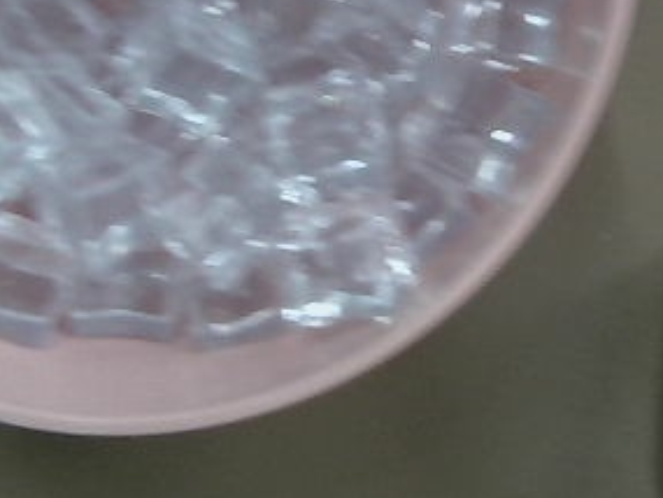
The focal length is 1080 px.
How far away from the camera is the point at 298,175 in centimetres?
24.4

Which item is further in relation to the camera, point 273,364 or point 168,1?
point 168,1

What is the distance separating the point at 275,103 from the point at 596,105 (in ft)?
0.261

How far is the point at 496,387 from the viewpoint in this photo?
0.990 feet

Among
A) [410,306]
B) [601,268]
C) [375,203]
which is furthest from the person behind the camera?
[601,268]

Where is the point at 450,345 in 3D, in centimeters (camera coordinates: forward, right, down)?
(30.3, 3.4, 2.7)

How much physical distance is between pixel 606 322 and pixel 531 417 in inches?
1.35

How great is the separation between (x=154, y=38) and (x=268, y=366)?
0.082m

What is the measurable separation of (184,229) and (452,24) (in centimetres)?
7.6

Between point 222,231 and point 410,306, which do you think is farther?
point 222,231

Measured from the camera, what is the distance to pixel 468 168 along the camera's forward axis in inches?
9.14

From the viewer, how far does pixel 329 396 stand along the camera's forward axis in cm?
31.0

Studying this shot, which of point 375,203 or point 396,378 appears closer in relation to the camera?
point 375,203

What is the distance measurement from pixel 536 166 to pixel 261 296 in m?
0.071

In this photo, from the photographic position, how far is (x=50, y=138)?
0.251 metres

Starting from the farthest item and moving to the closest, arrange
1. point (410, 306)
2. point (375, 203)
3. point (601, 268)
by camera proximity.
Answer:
point (601, 268), point (375, 203), point (410, 306)

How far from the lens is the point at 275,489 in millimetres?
315

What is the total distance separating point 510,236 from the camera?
203 mm

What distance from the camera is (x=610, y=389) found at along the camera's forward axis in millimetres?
296

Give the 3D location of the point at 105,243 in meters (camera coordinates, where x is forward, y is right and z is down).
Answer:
(0.249, -0.050, -0.001)

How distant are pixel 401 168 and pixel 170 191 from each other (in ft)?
0.173

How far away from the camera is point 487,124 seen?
0.233m

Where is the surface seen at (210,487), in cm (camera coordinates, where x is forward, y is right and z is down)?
(31.8, -3.4, 6.9)
